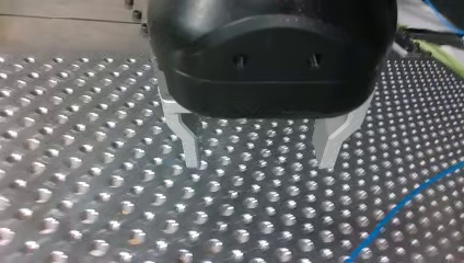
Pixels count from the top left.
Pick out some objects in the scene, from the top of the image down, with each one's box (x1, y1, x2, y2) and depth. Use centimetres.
1. black bolt: [132, 10, 142, 20], 36.4 cm
2. black bolt: [141, 23, 149, 35], 34.7 cm
3. yellow-green strip: [414, 39, 464, 78], 63.5 cm

